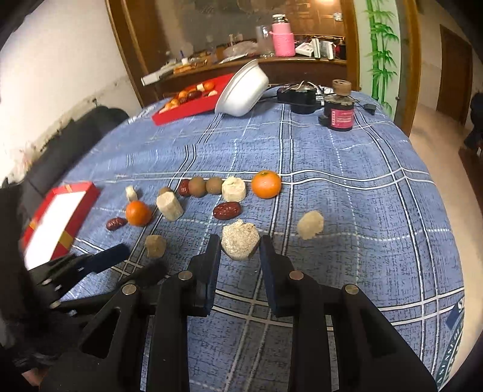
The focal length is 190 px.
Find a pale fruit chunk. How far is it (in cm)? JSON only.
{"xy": [241, 244], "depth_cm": 11.4}
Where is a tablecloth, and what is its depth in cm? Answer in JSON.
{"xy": [347, 196], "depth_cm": 18.2}
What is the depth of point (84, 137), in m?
0.933
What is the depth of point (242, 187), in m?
0.211
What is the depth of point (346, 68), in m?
0.456
